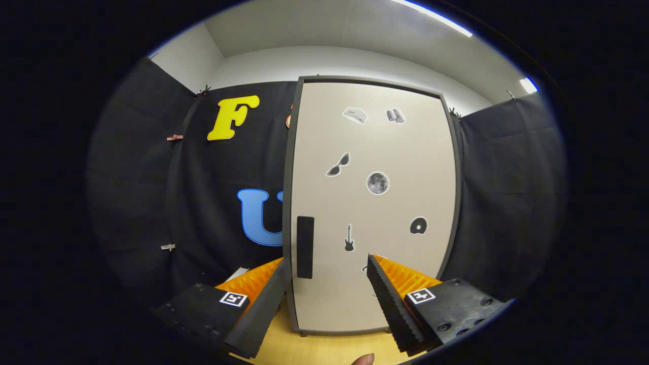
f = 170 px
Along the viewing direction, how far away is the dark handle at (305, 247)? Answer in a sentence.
Seen from the camera, the dark handle at (305, 247) lies at a depth of 29.9 centimetres.
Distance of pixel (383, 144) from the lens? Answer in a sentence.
In camera coordinates, pixel (383, 144) has a depth of 30.2 centimetres.
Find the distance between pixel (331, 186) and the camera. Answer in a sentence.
The image puts pixel (331, 186) at a depth of 30.2 centimetres.
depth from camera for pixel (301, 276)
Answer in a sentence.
Measured from the camera, pixel (301, 276) is 29.7 centimetres away.
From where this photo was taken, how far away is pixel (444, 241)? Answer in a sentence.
The scene depth at pixel (444, 241) is 29.4 centimetres.
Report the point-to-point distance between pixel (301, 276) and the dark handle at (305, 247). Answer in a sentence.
The distance from pixel (301, 276) to the dark handle at (305, 247) is 7.9 centimetres.
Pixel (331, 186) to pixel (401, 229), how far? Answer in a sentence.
The distance separating pixel (331, 186) and pixel (401, 229) is roughly 16.8 centimetres.
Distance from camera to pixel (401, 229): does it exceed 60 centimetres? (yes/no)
no
